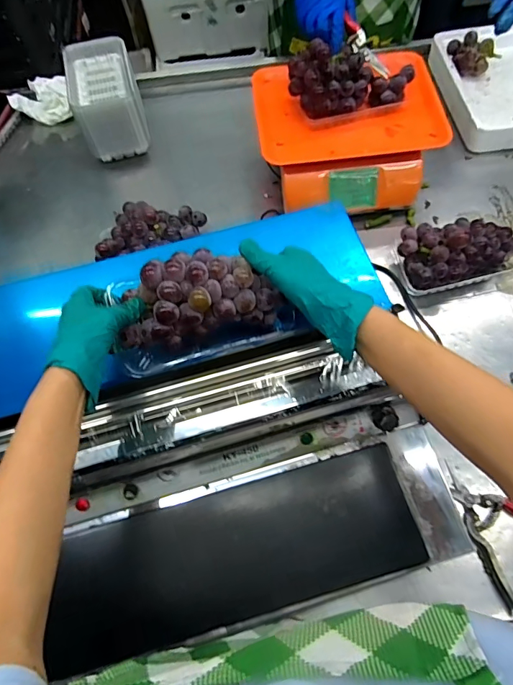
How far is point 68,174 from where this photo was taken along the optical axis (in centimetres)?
88.9

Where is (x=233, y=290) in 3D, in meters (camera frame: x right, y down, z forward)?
(-0.022, -0.050, 0.422)

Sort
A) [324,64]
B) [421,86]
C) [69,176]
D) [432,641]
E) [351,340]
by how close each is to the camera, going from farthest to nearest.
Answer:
[69,176] > [421,86] > [324,64] > [351,340] > [432,641]

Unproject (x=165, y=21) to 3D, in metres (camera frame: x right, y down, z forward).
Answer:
(-0.306, -1.075, 1.494)

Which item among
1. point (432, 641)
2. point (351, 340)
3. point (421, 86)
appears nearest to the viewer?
point (432, 641)

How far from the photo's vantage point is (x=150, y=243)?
70.2 cm

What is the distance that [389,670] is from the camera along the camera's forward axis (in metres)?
0.217

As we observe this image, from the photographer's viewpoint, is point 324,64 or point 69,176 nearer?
point 324,64

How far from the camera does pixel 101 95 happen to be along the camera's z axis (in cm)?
83.4

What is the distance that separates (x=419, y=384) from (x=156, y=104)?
35.41 inches

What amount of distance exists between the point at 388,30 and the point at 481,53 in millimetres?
216

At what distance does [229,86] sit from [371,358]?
2.984ft

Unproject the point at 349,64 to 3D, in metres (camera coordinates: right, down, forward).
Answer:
(0.144, -0.429, 0.679)

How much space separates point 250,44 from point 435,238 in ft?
4.290

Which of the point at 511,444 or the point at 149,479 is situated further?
the point at 149,479

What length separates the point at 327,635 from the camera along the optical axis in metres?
0.249

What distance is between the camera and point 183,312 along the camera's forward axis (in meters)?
0.414

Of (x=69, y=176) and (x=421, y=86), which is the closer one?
(x=421, y=86)

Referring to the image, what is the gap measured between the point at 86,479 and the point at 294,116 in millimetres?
660

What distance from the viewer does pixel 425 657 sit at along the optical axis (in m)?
0.221

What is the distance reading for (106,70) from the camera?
87.4 cm

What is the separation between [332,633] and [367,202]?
0.688m

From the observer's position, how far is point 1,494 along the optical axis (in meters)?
0.294
